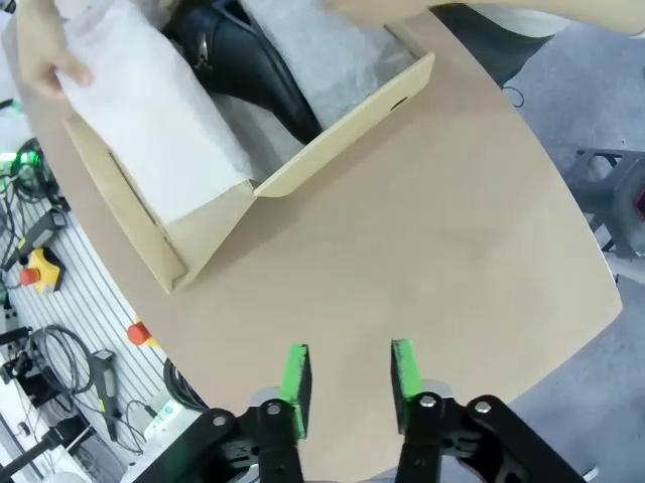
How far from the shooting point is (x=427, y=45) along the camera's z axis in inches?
15.09

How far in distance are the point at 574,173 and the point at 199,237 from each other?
1.276 m

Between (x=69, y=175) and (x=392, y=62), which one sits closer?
(x=392, y=62)

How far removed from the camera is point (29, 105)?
507 mm

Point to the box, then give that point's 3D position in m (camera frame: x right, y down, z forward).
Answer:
[343, 126], at (0.019, -0.111, 0.312)

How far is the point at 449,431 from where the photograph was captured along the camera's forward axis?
9.3 cm

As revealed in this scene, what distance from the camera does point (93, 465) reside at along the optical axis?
174.1cm

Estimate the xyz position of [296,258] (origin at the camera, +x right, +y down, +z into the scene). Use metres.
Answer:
(-0.031, 0.009, 0.454)

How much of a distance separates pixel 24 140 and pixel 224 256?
0.638 m

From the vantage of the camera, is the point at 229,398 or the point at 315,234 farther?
the point at 229,398

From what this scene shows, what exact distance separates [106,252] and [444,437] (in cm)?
56.7

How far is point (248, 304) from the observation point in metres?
0.477

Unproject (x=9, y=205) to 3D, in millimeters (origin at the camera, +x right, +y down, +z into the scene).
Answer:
(-743, -107, 634)

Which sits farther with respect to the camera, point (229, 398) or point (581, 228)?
point (229, 398)

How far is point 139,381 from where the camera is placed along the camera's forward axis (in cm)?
68.5

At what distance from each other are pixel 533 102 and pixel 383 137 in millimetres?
1092

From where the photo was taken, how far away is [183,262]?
48.3cm

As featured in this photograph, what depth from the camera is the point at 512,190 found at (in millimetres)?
395
